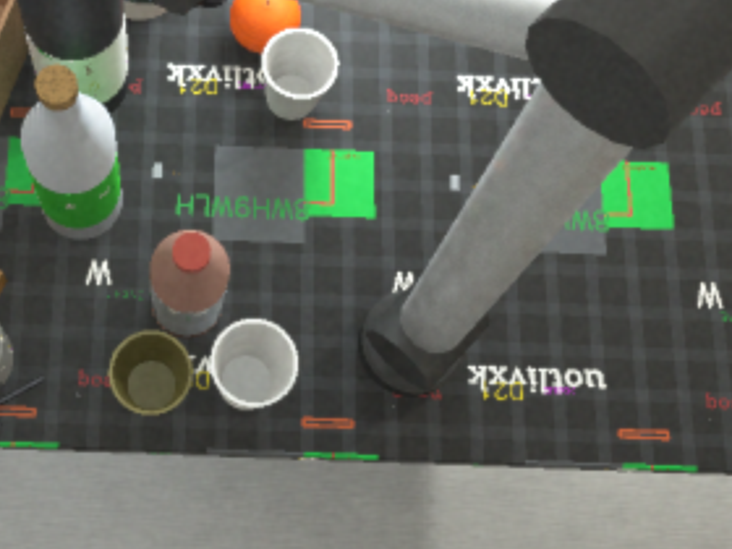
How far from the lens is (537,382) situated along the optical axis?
1.186 m

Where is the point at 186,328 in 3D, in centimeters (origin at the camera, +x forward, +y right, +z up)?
(109.4, -15.6, -4.7)

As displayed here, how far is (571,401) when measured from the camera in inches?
46.74

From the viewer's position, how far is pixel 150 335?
106.1cm

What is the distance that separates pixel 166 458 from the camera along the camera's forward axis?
1730mm

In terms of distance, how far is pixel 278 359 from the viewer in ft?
3.605

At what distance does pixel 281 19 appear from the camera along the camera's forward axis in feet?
3.822

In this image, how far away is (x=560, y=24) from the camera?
1.660ft

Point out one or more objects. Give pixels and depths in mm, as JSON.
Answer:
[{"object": "cup", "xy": [296, 71], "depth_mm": 1207}]

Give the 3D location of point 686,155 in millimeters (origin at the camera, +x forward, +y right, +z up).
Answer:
(1260, 308, 117)

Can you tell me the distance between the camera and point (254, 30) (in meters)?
1.164
